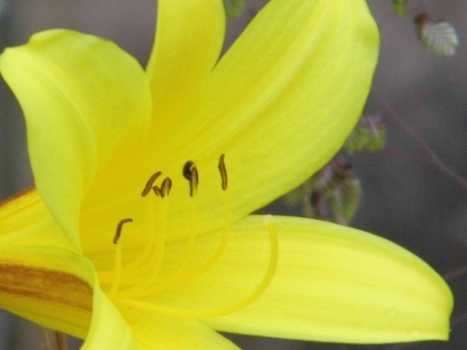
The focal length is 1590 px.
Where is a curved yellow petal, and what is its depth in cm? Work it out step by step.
Pixel: (316, 286)
Opposite edges: (160, 293), (450, 298)
Span in pixels = sqrt((450 - 160)^2 + (298 - 293)^2) = 290 px
Actual span ≈ 4.7 cm
Depth = focal length * actual span / span in pixels = 1590 * 4.7 / 290 = 25.8 cm
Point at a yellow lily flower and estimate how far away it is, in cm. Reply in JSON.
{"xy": [194, 225], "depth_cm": 26.1}
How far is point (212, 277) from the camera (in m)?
0.26
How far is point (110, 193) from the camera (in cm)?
26.3
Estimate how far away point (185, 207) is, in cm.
26.9
